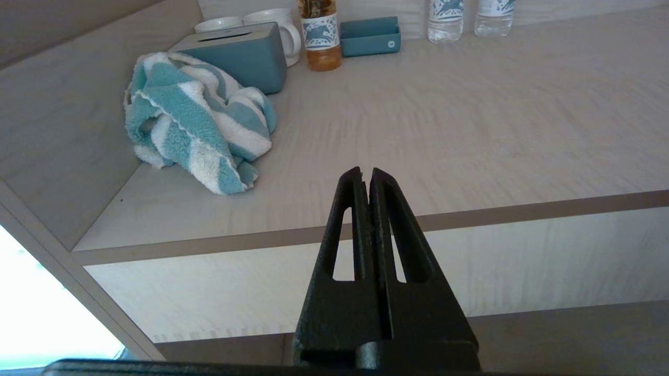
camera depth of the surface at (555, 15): 66.6 cm
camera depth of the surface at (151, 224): 33.2 cm
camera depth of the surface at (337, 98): 50.8 cm
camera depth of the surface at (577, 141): 34.5 cm
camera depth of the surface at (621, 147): 33.1 cm
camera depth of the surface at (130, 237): 32.0 cm
